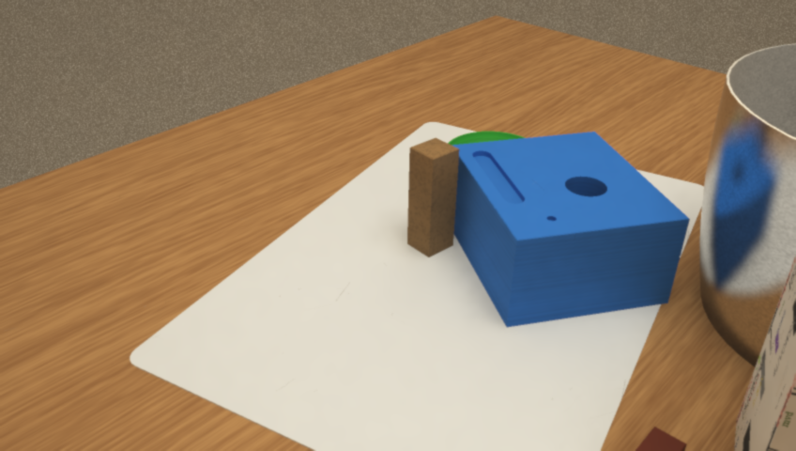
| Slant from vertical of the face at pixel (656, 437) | 90 degrees |
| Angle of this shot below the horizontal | 32 degrees |
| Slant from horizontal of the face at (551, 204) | 0 degrees |
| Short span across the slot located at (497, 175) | 1.5 cm |
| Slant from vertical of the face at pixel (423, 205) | 0 degrees |
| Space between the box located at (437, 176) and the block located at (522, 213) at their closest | 0.6 cm |
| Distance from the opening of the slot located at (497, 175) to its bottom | 0.4 cm |
